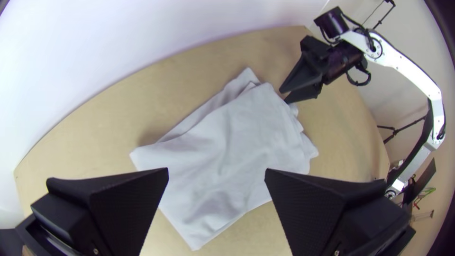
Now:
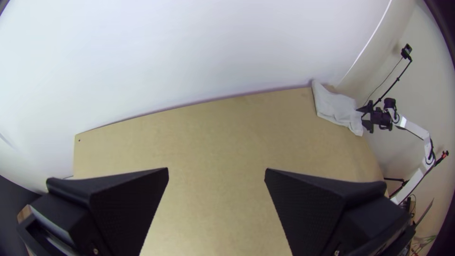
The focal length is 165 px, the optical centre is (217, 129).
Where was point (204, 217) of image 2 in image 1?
[144, 250]
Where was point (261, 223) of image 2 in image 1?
[222, 246]
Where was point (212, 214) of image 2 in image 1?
[151, 245]
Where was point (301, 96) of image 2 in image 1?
[262, 40]
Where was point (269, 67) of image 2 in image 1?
[200, 6]
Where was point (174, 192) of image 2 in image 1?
hidden
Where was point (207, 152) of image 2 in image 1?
[123, 161]
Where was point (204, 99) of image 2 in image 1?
[115, 79]
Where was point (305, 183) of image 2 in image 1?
on the gripper
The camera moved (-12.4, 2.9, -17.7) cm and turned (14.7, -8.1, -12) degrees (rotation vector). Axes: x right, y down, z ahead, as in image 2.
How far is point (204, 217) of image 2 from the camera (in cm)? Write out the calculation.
Same point in image 1: (144, 250)
Lens distortion: too large to triangulate
Depth by eye ~ 35.3 cm
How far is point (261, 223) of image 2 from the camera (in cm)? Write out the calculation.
Same point in image 1: (222, 246)
Lens distortion: too large to triangulate
Depth by eye ~ 36.0 cm
